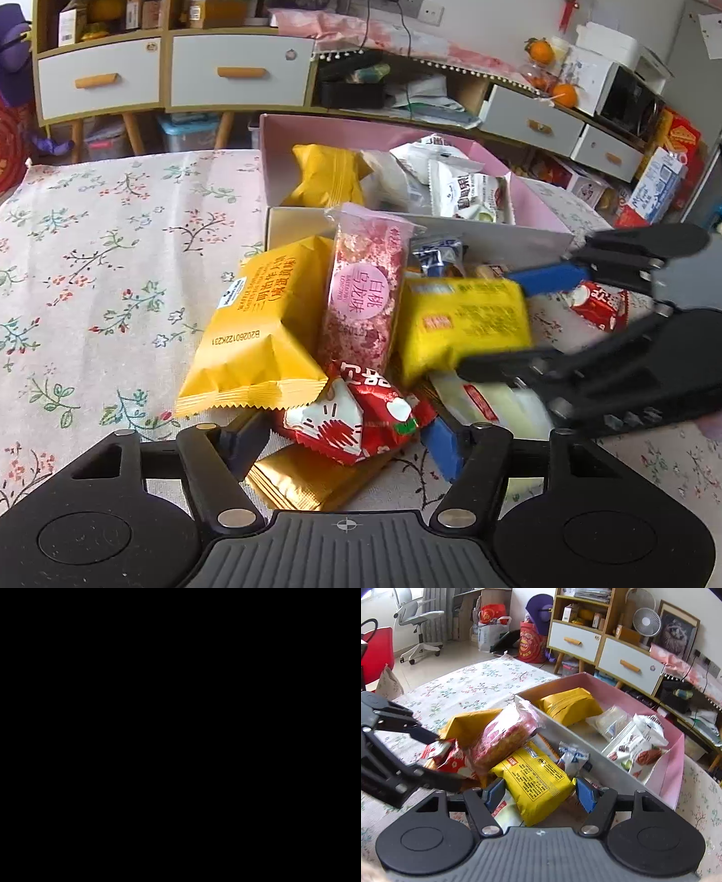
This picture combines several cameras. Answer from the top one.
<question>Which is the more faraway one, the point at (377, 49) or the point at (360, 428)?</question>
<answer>The point at (377, 49)</answer>
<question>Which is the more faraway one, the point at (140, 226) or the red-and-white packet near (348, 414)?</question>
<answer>The point at (140, 226)</answer>
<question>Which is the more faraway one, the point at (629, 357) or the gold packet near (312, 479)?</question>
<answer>The gold packet near (312, 479)</answer>
